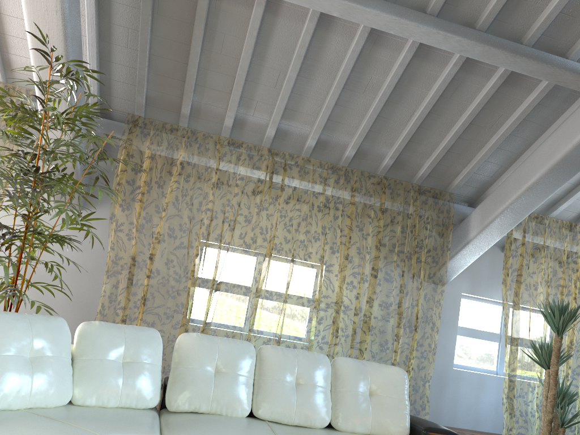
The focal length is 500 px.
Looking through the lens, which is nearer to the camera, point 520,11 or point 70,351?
point 70,351

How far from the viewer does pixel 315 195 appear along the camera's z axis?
10.6 meters

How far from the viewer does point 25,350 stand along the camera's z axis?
2323mm

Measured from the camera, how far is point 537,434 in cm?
964

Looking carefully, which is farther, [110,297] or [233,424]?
[110,297]

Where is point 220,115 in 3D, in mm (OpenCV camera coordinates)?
(-682, -1000, 4940)

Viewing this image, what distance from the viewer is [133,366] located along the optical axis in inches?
105

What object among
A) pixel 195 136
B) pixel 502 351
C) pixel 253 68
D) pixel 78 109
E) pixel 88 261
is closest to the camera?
pixel 78 109

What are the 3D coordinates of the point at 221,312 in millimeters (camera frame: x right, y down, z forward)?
(-1238, 1717, 9036)

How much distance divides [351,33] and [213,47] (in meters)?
1.18

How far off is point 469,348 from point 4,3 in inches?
243

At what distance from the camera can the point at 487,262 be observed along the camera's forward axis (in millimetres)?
6438

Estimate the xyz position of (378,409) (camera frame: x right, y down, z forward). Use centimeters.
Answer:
(53, 114, 298)

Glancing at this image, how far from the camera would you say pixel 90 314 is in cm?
529

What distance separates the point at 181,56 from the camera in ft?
14.4

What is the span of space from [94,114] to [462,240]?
397cm

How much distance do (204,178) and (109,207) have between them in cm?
546

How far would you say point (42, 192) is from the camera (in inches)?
141

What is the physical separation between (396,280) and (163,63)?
302 inches

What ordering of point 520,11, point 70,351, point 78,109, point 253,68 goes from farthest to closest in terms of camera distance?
point 253,68, point 520,11, point 78,109, point 70,351

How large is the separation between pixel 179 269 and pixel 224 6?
23.7 feet

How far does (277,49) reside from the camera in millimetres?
4286

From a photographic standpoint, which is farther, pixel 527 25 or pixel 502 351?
pixel 502 351
